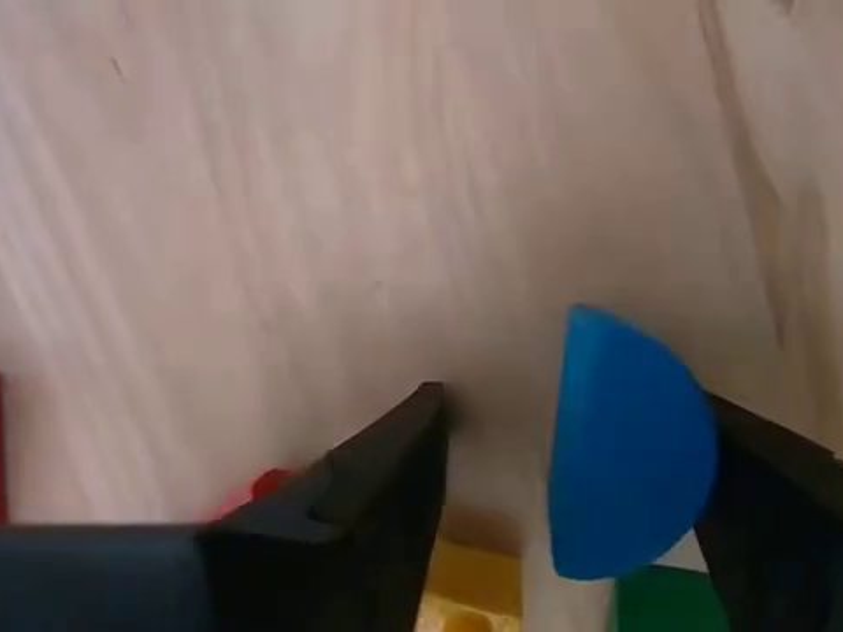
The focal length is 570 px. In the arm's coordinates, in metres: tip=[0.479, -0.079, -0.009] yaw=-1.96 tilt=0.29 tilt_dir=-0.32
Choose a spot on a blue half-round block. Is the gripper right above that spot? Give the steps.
Blue half-round block: at (629, 446)
Going straight down, the gripper lands at: (559, 420)
Gap right in the picture: about 0.007 m
Gap up in the picture: about 0.003 m
Picture right, in the arm's axes = (cos(yaw), sin(yaw)) = (cos(-1.96), sin(-1.96)) = (-0.379, -0.925)
Picture up, in the arm's axes = (-sin(yaw), cos(yaw)) = (0.925, -0.379)
Move = gap right * picture right + gap up * picture up = 0.007 * (-0.379, -0.925) + 0.003 * (0.925, -0.379) = (0.000, -0.008) m
Goal = tip + move = (0.479, -0.079) + (0.000, -0.008) = (0.479, -0.087) m
Distance to move = sqrt(0.000^2 + (-0.008)^2) = 0.008 m
Lined up (within 0.02 m)? 0.008 < 0.02, so yes
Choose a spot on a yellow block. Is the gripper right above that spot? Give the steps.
Yellow block: at (469, 588)
Going straight down, the gripper lands at: (559, 420)
Gap right in the picture: about -0.017 m
Gap up in the picture: about -0.025 m
Picture right, in the arm's axes = (cos(yaw), sin(yaw)) = (cos(-1.96), sin(-1.96)) = (-0.379, -0.925)
Picture up, in the arm's axes = (-sin(yaw), cos(yaw)) = (0.925, -0.379)
Move = gap right * picture right + gap up * picture up = -0.017 * (-0.379, -0.925) + (-0.025) * (0.925, -0.379) = (-0.017, 0.025) m
Goal = tip + move = (0.479, -0.079) + (-0.017, 0.025) = (0.462, -0.054) m
Distance to move = sqrt((-0.017)^2 + 0.025^2) = 0.030 m
Lined up (within 0.02 m)? 0.030 >= 0.02, so no
